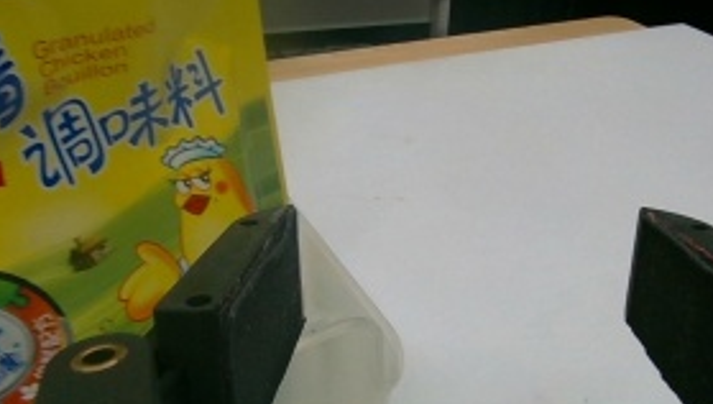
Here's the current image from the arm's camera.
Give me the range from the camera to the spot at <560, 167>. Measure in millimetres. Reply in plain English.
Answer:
The spot at <560, 167> has a depth from the camera of 355 mm.
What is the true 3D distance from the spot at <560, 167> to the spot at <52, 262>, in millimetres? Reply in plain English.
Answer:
The estimated distance from the spot at <52, 262> to the spot at <560, 167> is 300 mm.
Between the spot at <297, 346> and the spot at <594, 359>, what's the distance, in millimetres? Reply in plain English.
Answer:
A straight line from the spot at <297, 346> to the spot at <594, 359> would be 174 mm long.
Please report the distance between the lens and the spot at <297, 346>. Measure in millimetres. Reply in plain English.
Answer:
The depth of the spot at <297, 346> is 107 mm.
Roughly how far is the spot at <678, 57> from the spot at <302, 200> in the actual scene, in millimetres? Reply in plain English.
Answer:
The segment joining the spot at <678, 57> and the spot at <302, 200> has a length of 418 mm.
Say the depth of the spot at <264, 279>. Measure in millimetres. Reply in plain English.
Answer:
As far as I can tell, the spot at <264, 279> is 84 mm from the camera.
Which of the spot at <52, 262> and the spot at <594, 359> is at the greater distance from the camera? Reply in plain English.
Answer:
Out of the spot at <52, 262> and the spot at <594, 359>, the one further from the camera is the spot at <594, 359>.
